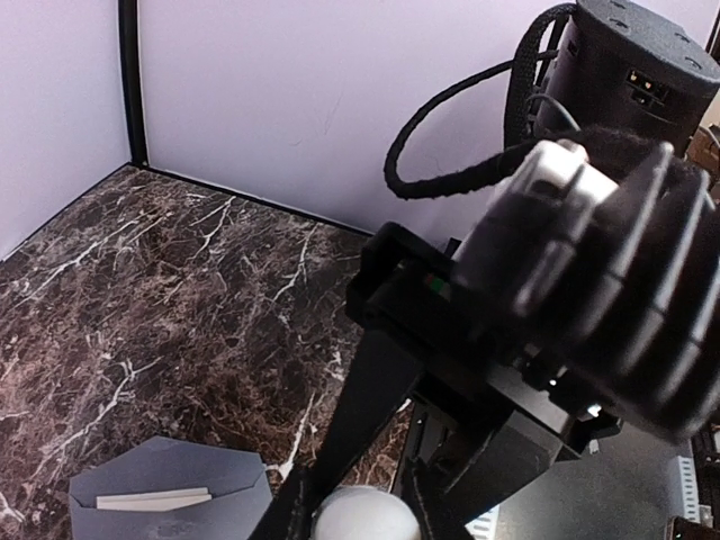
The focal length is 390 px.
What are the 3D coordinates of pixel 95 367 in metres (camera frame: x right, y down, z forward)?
(-0.320, 0.120, 0.401)

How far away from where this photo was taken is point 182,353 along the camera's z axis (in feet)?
1.46

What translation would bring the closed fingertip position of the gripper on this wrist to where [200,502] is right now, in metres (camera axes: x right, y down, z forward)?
(-0.152, 0.176, 0.227)

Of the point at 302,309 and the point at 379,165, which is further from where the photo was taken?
the point at 379,165

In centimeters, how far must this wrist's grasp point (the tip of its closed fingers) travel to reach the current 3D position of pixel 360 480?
32.2

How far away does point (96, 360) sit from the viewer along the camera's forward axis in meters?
0.41

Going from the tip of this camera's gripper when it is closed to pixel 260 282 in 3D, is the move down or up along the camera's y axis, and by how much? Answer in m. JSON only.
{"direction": "up", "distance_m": 0.038}

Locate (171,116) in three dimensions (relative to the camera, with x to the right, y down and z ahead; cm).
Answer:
(-38.7, -33.6, 72.9)

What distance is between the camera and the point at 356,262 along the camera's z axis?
61.8 cm

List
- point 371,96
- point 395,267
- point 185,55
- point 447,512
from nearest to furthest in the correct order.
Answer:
1. point 447,512
2. point 395,267
3. point 371,96
4. point 185,55

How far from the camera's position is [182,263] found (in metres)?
0.56

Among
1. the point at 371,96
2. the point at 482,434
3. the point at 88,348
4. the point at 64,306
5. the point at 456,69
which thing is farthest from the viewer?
the point at 371,96

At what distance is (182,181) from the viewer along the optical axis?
0.71 m

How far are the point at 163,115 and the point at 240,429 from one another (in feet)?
2.25

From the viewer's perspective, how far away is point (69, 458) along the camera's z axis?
313 millimetres

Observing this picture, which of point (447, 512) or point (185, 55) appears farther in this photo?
point (185, 55)

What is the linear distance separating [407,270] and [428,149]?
544mm

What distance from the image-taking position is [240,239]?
2.019 feet

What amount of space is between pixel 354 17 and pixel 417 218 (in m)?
0.37

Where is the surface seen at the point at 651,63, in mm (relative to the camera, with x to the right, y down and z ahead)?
(85, -58, 74)

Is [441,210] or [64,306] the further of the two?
[441,210]

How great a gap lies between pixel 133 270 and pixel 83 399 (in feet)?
0.73

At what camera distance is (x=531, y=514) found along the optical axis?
1.143ft

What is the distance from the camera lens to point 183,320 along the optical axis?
1.581 ft

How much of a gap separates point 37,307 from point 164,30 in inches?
22.07

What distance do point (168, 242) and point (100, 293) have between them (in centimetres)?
14.4

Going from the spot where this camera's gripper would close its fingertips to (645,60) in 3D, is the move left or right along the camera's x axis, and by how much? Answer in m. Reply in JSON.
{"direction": "right", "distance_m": 0.080}
